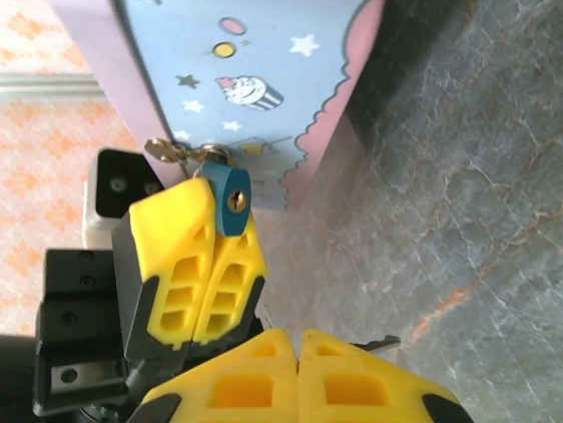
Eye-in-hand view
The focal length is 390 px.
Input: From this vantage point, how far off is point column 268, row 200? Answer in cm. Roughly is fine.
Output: about 20 centimetres
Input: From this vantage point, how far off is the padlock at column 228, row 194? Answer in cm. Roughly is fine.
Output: about 14 centimetres
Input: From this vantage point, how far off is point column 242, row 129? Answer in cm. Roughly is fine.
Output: about 13 centimetres
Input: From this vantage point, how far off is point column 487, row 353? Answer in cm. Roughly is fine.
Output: about 15 centimetres
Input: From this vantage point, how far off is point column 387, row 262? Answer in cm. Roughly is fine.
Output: about 22 centimetres
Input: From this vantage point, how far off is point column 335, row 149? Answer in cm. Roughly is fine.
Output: about 26 centimetres
